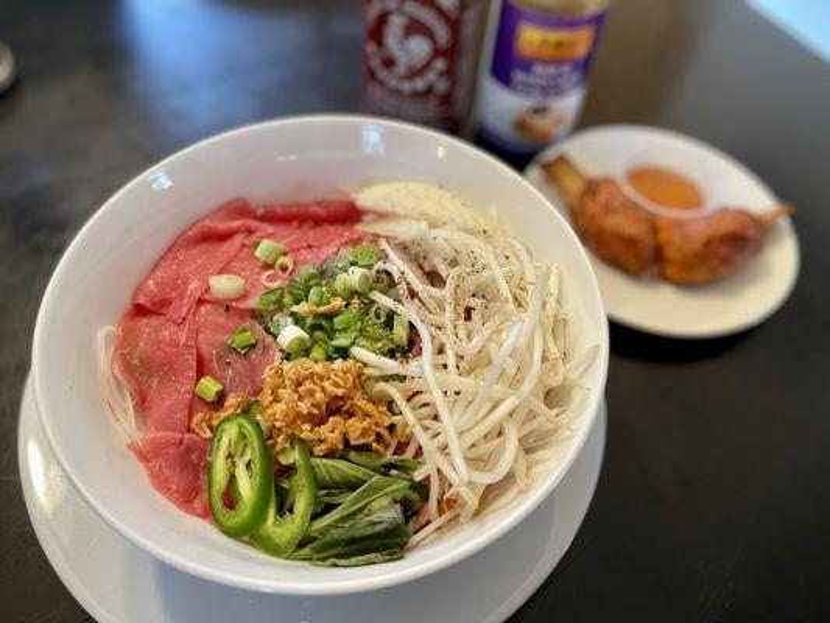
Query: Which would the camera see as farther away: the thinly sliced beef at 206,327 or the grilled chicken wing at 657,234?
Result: grilled chicken wing
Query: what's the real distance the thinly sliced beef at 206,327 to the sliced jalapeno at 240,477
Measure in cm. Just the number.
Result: 6.7
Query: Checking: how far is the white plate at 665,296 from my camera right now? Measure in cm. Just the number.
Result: 47.8
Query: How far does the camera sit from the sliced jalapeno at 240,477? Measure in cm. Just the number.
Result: 32.7
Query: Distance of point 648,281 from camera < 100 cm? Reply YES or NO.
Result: YES
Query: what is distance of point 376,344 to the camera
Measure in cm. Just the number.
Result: 35.5
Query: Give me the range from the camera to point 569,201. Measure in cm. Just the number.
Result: 50.6
